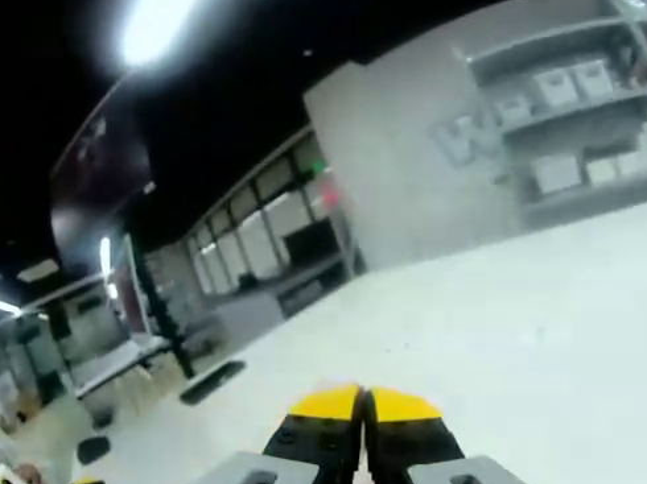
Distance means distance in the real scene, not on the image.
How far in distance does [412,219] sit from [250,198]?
112.06 inches

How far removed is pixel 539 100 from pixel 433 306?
71.49 inches

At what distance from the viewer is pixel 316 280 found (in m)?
2.571

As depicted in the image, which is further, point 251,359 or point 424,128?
point 424,128

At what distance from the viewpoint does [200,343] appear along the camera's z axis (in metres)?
2.946

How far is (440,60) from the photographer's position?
210.6 centimetres

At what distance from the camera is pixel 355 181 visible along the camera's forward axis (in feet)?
9.018

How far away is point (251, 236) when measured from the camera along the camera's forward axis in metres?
4.582

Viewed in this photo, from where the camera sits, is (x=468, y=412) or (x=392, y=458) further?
(x=468, y=412)

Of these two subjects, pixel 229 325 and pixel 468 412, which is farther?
pixel 229 325

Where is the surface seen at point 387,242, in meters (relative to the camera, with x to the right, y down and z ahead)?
(0.624, -0.002, 2.694)

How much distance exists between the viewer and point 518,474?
4.36 inches

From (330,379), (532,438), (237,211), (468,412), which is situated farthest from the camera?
(237,211)

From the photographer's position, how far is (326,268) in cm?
271.5

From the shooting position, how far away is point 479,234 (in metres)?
2.220

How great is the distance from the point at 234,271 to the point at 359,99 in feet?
11.906

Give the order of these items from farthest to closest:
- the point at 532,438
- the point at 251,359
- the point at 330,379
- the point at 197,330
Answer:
1. the point at 197,330
2. the point at 251,359
3. the point at 330,379
4. the point at 532,438

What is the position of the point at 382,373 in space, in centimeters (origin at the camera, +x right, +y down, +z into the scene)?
(7.9, 18.5, 35.7)

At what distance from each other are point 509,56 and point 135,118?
2194 millimetres

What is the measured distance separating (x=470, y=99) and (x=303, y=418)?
2734 mm

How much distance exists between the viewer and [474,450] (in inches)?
6.23

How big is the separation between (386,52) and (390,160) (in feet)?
4.041

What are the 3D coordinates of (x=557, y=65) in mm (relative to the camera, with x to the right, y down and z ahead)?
(1840, -1538, 1341)
